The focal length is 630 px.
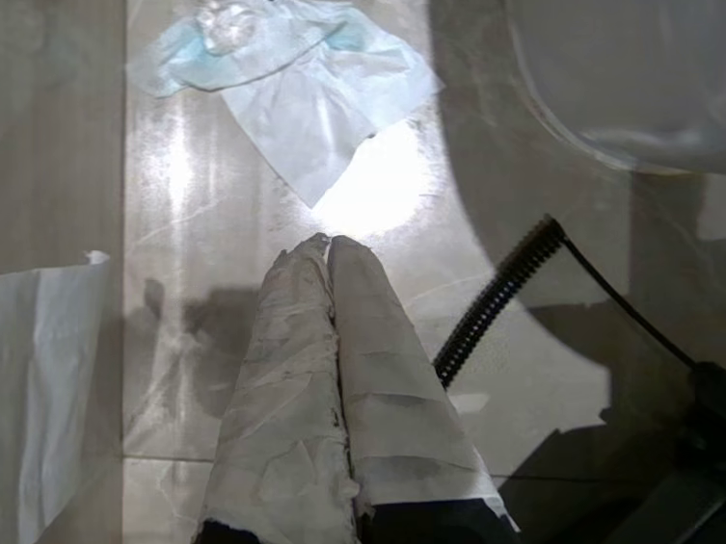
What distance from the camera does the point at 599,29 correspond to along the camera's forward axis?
486mm

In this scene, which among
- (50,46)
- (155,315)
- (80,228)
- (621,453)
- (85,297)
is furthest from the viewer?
(621,453)

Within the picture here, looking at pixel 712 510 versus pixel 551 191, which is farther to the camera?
pixel 551 191

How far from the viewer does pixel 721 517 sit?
39.2 centimetres

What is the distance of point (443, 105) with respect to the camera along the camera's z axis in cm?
60.3

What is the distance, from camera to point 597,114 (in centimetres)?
56.8

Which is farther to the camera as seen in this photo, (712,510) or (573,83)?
(573,83)

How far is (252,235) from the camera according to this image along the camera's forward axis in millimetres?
570

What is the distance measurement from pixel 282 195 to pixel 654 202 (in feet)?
1.14

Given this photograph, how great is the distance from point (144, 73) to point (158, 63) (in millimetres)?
16

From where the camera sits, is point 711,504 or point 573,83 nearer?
point 711,504

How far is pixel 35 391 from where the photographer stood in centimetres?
19.4

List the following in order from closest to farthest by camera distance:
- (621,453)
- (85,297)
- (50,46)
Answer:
(85,297) < (50,46) < (621,453)

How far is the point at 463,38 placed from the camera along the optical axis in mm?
604

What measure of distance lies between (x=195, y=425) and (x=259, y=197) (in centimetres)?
21.9

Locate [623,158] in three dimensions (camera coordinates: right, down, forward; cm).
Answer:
(23.4, -10.4, 62.0)

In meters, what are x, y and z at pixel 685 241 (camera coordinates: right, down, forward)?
(0.296, -0.028, 0.637)

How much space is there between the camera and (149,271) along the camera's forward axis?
557 mm

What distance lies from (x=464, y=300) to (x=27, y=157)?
1.313 feet

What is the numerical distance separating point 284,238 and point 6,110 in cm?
27.8

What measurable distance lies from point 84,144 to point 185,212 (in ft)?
0.41

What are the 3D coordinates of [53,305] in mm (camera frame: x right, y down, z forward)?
(-106, 11, 201)

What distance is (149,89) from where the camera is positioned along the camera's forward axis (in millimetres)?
556
